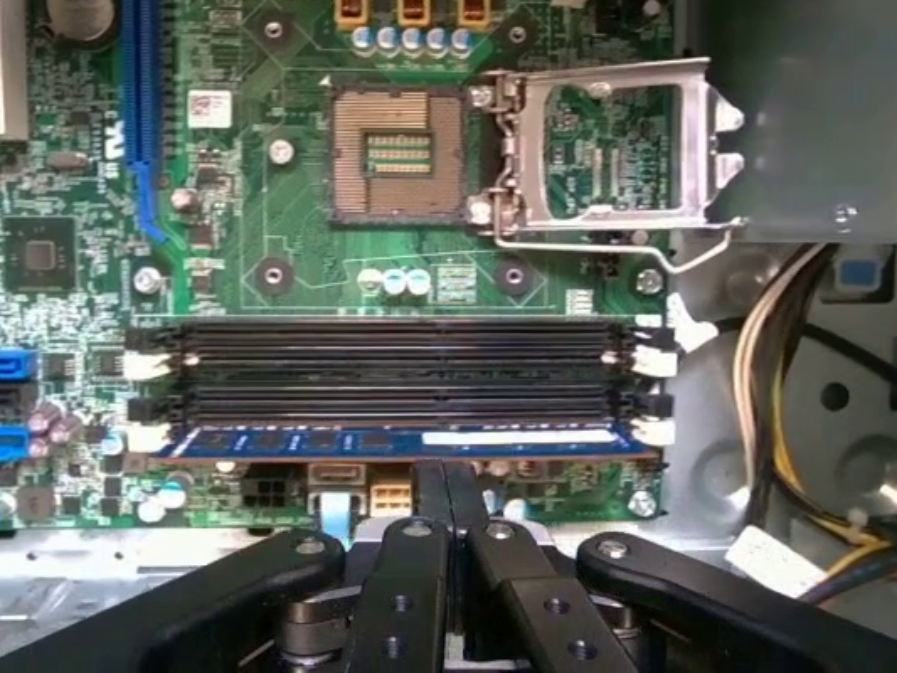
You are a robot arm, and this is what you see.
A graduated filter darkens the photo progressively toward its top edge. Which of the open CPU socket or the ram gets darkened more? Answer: the open CPU socket
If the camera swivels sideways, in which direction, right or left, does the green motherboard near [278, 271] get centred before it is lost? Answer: left
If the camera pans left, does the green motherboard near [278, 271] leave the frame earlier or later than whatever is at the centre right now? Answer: later
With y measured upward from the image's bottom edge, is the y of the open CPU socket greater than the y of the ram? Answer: yes
